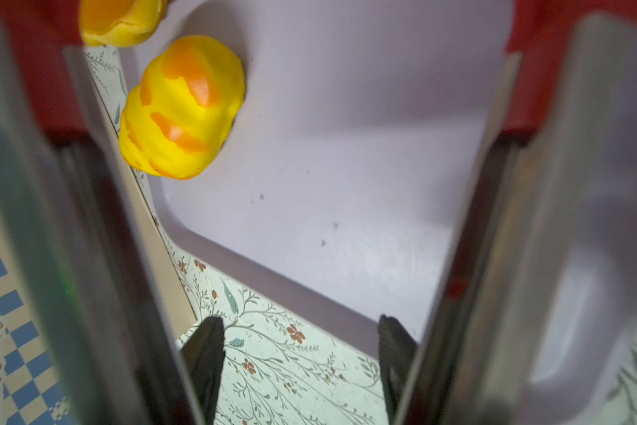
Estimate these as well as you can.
Right or left: which way to slide the gripper toward the glossy yellow loaf seen at column 182, row 108? Tell me briefly.
Left!
In the approach direction, what's the distance between the fingertips and the glossy yellow loaf seen at column 182, row 108? Tell me briefly.
Roughly 76 millimeters ahead of the tips.
up or down in the picture so the gripper points at the glossy yellow loaf seen at column 182, row 108
Answer in a sentence.
It has to go up to point at the glossy yellow loaf seen at column 182, row 108.
